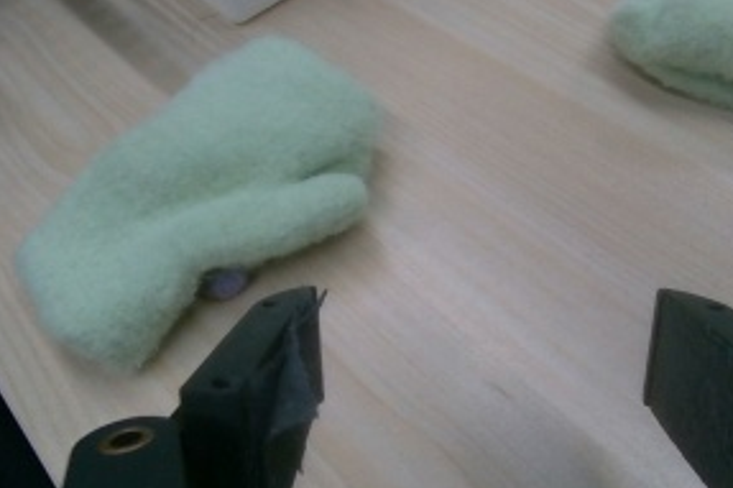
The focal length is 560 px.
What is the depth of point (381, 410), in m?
0.140
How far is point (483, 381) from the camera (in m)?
0.141
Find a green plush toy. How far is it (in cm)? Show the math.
Location: (226, 185)
Edges: (38, 308), (362, 90)
Apparent size = sqrt((362 - 38)**2 + (308 - 90)**2) = 391 px
Actual size ~ 10.9 cm
Distance from the camera = focal length * actual size / apparent size = 560 * 10.9 / 391 = 15.6 cm
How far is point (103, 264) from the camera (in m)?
0.149
